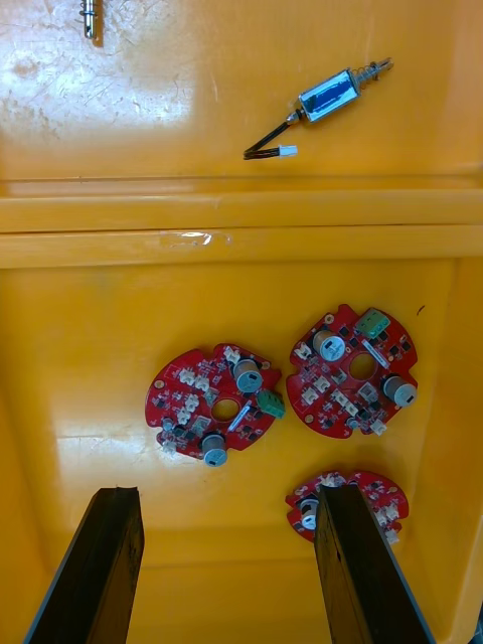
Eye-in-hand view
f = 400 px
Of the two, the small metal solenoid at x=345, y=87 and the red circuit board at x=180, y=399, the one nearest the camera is the small metal solenoid.
